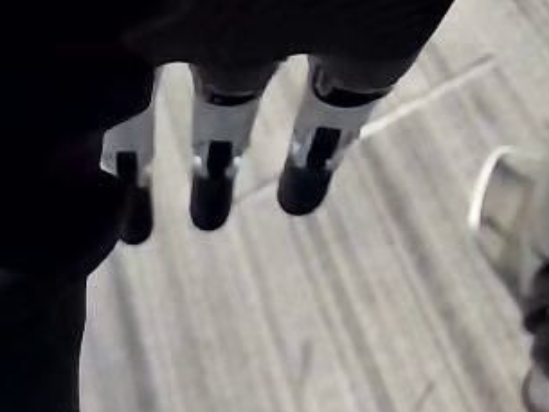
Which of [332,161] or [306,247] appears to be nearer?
[332,161]

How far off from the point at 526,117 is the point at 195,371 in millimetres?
376

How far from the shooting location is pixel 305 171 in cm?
17.3

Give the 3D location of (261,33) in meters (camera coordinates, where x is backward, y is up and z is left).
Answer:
(-0.079, 0.023, 0.002)

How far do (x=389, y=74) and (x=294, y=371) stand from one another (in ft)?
1.449

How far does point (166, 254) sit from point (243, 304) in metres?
0.124

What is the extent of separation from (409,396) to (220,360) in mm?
181

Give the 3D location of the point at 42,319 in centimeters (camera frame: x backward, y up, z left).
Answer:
(-5.7, -1.3, 2.6)

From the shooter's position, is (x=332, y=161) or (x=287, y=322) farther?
(x=287, y=322)

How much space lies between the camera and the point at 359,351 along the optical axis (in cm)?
49.8

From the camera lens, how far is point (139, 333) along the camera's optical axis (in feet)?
1.959

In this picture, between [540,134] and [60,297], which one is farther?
[540,134]

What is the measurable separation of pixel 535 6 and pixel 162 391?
1.642 feet

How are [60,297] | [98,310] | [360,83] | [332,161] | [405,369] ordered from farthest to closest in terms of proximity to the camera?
[98,310] > [405,369] > [332,161] > [360,83] > [60,297]

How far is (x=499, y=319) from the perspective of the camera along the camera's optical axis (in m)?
0.471

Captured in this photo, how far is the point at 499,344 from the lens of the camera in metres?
0.463

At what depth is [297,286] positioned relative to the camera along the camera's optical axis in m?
0.546

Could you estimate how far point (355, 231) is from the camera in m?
0.549

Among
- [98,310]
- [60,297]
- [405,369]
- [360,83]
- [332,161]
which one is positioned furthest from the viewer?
[98,310]

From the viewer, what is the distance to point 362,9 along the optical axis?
81mm

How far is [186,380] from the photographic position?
21.62 inches

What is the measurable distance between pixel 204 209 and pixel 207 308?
15.68 inches

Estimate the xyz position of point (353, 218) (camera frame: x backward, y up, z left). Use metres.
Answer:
(-0.554, -0.014, -0.074)
